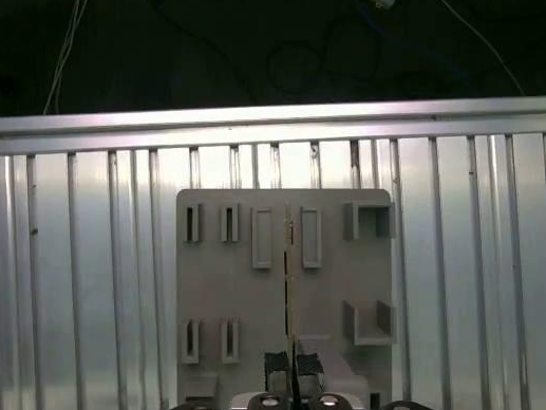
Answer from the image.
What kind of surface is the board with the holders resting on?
A grooved, silvery metal surface
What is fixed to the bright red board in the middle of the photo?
The board is grey, not red, and it has raised rectangular holders on it.
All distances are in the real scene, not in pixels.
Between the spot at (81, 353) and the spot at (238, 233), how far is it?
~192 mm
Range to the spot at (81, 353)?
~397 mm
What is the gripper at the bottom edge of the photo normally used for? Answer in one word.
Grasping
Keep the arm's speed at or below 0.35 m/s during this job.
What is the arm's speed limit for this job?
The arm's speed limit is 0.35 m/s.
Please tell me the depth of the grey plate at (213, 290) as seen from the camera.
~397 mm
